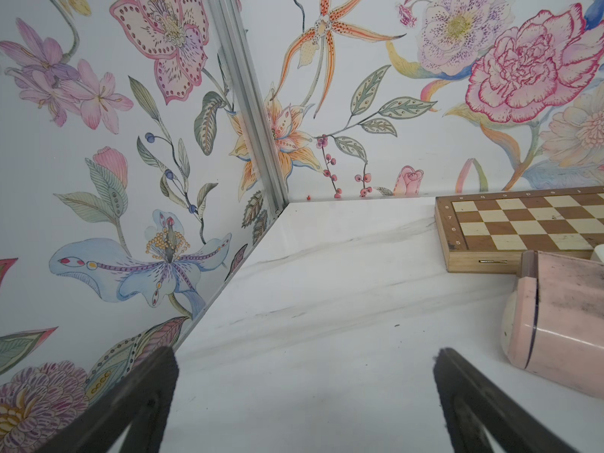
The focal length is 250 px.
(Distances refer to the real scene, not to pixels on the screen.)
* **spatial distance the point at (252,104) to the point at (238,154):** 0.098 meters
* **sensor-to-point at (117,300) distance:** 0.318 meters
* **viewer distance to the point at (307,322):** 0.274 meters
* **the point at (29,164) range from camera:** 0.249 meters
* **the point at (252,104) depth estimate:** 0.508 meters
